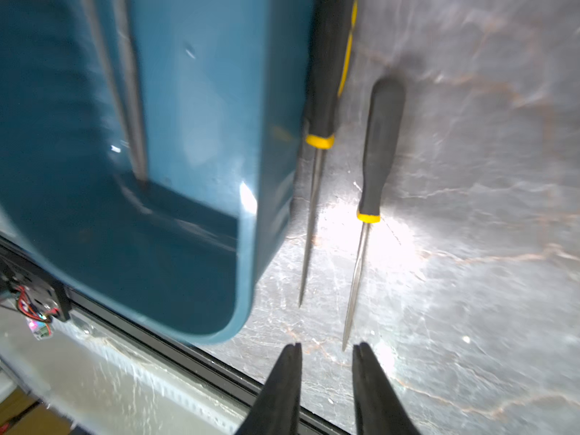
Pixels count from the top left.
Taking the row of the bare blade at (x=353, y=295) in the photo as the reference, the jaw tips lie below it.
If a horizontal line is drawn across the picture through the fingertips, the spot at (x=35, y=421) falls below it.
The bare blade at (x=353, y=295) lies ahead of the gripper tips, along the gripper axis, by 0.06 m.
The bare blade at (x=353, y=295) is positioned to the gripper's right.
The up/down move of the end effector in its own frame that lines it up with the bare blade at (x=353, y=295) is 0.03 m down.
